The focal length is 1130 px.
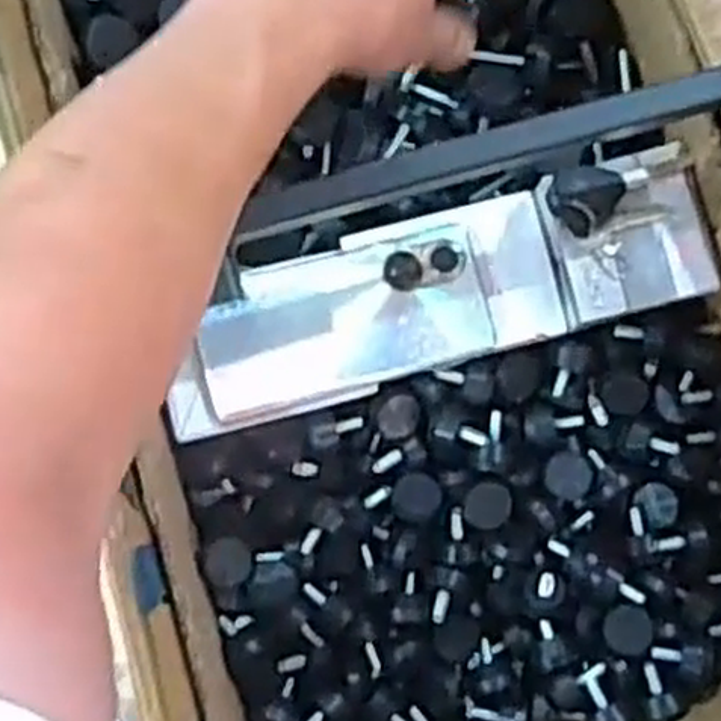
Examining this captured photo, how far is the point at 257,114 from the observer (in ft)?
1.40

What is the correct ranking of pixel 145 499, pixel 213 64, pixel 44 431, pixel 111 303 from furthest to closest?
pixel 145 499 → pixel 213 64 → pixel 111 303 → pixel 44 431

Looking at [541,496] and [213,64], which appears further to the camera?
[541,496]

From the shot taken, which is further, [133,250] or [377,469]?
[377,469]

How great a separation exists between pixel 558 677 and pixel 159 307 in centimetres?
37.6

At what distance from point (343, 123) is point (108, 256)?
313mm

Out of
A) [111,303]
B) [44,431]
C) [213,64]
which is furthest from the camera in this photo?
[213,64]

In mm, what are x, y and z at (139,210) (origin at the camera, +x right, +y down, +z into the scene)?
(-70, -48, 367)

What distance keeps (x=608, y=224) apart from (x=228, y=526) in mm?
269

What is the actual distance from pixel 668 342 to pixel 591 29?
0.610 feet

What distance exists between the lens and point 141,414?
14.72 inches

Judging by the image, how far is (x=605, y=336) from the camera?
2.087 feet

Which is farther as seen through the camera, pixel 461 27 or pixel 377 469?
pixel 377 469

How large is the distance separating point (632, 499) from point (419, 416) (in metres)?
0.14

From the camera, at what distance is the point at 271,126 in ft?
1.44

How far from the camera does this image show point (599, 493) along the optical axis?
64.4 cm

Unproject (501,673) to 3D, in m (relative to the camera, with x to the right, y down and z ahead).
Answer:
(0.081, 0.179, 0.645)

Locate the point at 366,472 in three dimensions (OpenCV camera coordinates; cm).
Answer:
(0.4, 6.5, 65.7)

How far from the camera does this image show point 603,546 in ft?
2.11

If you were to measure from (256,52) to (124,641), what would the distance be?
269 mm

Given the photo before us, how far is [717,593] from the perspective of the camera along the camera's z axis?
0.63 metres

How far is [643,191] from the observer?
23.53 inches

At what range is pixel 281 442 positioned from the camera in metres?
0.65
